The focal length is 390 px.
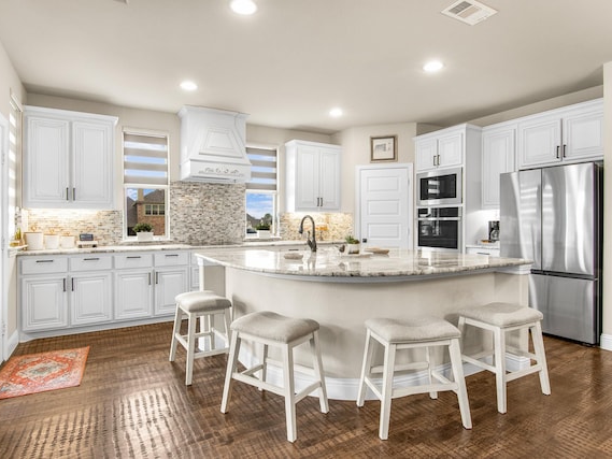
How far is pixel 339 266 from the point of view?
2661 millimetres

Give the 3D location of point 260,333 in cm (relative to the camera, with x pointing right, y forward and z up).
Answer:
(-26, 227, -60)

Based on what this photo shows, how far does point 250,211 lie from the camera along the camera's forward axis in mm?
6171

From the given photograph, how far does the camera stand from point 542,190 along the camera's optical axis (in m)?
4.09

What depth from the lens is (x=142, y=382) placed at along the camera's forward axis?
2.95 meters

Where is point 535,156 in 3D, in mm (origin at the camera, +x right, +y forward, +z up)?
(2635, 4549, 842)

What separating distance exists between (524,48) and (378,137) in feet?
9.28

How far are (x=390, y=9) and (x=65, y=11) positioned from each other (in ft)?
7.62

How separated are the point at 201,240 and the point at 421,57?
145 inches

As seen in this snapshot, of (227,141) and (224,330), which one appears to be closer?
(224,330)

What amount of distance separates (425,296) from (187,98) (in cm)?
364

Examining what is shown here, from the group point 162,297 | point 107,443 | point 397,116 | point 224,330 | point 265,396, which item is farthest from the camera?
point 397,116

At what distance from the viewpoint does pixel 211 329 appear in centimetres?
335

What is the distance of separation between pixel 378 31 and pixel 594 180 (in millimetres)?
2472

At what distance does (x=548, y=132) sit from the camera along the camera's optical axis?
14.5 feet

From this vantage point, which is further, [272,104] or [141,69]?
[272,104]

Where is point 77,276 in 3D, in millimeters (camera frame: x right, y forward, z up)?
(-2470, 4234, -512)

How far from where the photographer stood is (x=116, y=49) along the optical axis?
11.1 feet

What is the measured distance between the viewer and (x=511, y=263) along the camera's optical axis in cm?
287

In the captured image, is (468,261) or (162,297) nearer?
(468,261)

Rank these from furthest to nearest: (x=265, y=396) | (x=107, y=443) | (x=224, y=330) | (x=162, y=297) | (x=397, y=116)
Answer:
(x=397, y=116), (x=162, y=297), (x=224, y=330), (x=265, y=396), (x=107, y=443)

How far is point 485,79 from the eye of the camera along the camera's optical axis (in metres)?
4.16

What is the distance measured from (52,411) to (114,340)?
156cm
